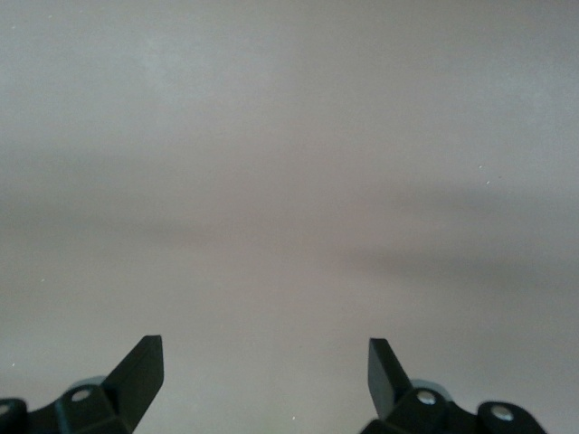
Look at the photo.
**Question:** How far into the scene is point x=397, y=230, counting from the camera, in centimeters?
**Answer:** 47.4 centimeters

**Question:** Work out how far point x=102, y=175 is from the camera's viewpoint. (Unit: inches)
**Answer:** 19.6 inches

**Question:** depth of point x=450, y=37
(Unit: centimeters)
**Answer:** 40.3 centimeters

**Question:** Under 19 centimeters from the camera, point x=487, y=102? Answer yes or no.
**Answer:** no

